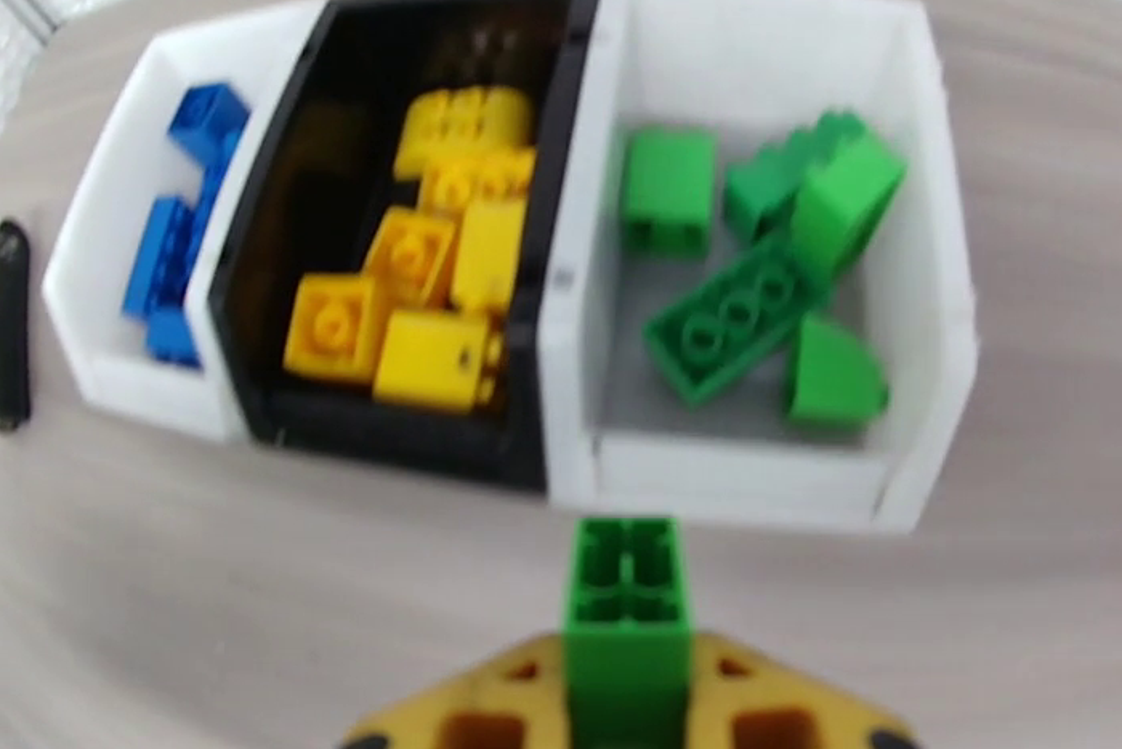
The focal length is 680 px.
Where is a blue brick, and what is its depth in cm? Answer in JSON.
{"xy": [212, 114], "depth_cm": 26.9}
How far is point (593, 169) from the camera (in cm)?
19.5
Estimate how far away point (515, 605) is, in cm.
22.8
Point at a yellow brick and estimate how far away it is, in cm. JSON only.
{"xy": [342, 310], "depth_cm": 22.7}
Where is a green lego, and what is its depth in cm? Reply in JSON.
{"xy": [747, 310], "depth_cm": 23.5}
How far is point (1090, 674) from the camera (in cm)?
19.3
